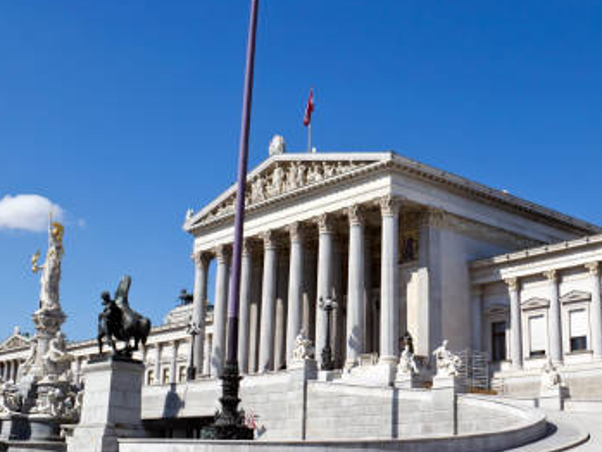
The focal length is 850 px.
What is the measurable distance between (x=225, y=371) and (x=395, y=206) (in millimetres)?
27942

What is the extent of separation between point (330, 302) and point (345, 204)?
43.6ft

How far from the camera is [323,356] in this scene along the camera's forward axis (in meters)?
39.0

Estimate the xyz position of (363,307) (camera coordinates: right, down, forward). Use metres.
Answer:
(3.68, 4.83, 50.25)

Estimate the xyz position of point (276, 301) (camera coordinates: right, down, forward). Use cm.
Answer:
(-169, 536, 6148)

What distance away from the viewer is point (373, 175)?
5079 cm

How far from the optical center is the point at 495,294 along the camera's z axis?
51854 mm

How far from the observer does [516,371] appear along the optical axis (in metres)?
48.6

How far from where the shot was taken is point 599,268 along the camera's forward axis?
151 ft

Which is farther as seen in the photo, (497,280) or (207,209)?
(207,209)

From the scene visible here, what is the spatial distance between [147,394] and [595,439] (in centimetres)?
3292

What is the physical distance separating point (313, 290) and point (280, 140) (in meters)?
10.9

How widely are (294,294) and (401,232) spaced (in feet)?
25.9

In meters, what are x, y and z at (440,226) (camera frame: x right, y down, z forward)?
(8.50, 0.06, 51.41)

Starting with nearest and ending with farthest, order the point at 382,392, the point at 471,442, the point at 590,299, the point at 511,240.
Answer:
the point at 471,442 < the point at 382,392 < the point at 590,299 < the point at 511,240

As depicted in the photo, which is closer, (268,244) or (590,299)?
(590,299)

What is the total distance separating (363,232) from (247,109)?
83.1 ft

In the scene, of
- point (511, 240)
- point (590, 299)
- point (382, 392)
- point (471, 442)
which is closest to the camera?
point (471, 442)

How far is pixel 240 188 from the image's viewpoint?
2667cm

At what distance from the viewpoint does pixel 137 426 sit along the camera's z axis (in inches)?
930

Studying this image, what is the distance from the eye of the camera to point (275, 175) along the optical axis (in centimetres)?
5886

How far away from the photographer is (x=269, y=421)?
126 ft

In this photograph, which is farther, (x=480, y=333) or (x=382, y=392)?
(x=480, y=333)
